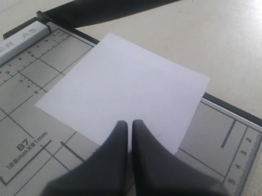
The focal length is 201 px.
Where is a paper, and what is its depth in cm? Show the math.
Location: (123, 82)
Opposite edges: (68, 72), (188, 126)
Span in the image = sqrt((188 - 68)^2 + (126 - 72)^2) = 132 px
Physical span ≈ 11.0 cm
Depth = focal length * physical span / span in the image = 201 * 11.0 / 132 = 16.8 cm
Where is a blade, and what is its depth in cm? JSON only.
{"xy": [102, 10], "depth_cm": 16.5}
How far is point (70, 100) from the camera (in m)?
0.161
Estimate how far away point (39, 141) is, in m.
0.140
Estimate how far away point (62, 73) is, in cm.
17.8
